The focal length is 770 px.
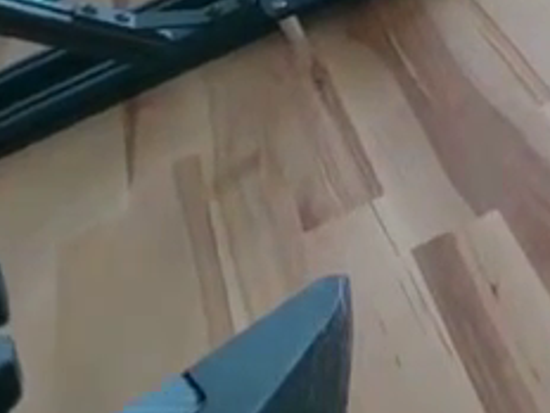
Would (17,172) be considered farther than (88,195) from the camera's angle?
Yes

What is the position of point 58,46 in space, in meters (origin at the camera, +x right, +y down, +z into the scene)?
(-0.126, -0.096, 0.494)

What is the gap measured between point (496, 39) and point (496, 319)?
7.24 inches

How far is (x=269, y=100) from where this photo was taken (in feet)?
1.53

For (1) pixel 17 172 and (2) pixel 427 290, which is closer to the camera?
(2) pixel 427 290

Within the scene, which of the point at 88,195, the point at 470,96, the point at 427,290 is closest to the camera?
the point at 427,290

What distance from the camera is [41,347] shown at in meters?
0.41

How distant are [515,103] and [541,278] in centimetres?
11.0

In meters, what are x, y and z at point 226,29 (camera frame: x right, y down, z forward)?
(-0.029, -0.114, 0.511)

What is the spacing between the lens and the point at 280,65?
485 millimetres

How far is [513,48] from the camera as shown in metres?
0.41

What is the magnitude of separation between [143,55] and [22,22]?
70mm

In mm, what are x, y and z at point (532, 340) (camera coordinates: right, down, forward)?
(101, 53, 293)

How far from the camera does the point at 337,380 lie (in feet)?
0.31

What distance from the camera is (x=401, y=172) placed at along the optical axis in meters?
0.38

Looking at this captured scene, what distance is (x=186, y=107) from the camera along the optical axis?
0.50 metres

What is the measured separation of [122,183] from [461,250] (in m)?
0.22

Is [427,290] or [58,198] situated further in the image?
[58,198]

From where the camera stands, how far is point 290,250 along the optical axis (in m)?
0.38

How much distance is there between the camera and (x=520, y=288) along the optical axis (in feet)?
1.02

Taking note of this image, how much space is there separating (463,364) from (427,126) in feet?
0.47

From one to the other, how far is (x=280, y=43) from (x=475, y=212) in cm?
20.7

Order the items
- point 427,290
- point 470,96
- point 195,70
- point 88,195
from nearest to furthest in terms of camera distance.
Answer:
point 427,290
point 470,96
point 88,195
point 195,70
